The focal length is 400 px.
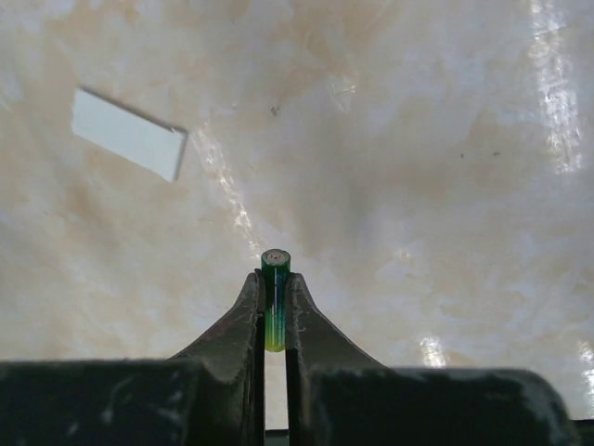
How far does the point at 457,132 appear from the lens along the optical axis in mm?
161

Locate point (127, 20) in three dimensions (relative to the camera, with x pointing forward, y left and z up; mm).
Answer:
(178, 76, 91)

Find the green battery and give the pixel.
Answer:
(275, 316)

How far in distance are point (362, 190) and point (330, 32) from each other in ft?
0.219

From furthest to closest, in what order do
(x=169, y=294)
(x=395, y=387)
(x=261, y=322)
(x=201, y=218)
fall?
(x=169, y=294) > (x=201, y=218) > (x=261, y=322) > (x=395, y=387)

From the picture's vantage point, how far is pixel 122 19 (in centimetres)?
17.9

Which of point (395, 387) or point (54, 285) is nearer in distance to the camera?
point (395, 387)

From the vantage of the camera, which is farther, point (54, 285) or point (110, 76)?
point (54, 285)

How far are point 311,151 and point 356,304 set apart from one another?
80 millimetres

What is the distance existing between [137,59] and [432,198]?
14.8 cm

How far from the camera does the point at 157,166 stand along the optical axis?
203mm

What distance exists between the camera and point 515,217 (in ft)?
0.550

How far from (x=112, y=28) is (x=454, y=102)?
0.504ft

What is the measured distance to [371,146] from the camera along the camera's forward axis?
17.2cm

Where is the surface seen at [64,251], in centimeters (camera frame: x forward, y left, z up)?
(24.5, 14.5, -1.8)

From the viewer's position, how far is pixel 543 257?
17.1 centimetres

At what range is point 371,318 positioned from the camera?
0.672 ft

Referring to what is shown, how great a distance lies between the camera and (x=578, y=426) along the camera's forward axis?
19.8cm
